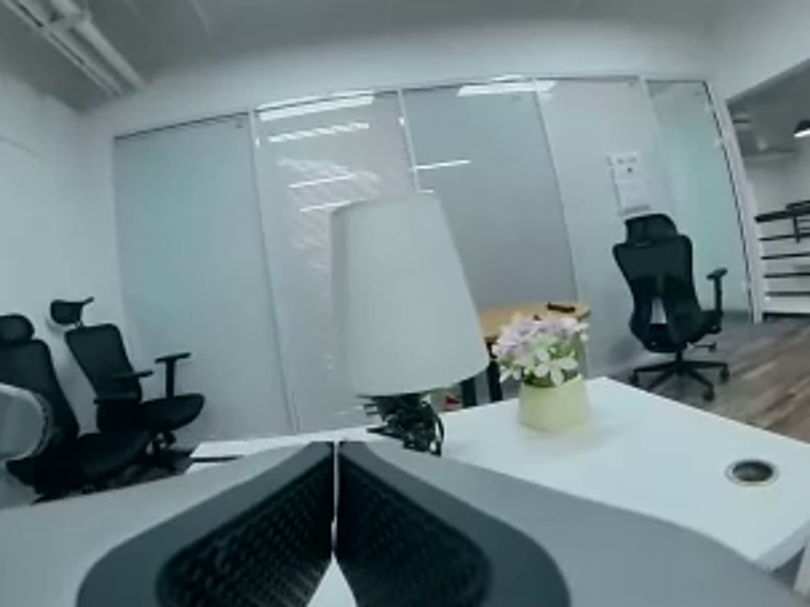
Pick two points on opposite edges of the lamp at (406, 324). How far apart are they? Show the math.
Actual size ≈ 12.1 cm
Edges: (341, 341), (473, 308)
Size in pixels = √((473 - 341)² + (341 - 308)²) = 136 px
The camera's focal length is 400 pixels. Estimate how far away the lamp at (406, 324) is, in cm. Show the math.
Depth = focal length × actual size / size in pixels = 400 × 12.1 / 136 = 35.6 cm
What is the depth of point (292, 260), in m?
2.676
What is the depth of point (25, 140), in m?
2.068
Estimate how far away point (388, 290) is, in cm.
33.6
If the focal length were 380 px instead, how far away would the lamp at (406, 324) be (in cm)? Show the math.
Depth = focal length × actual size / size in pixels = 380 × 12.1 / 136 = 33.8 cm
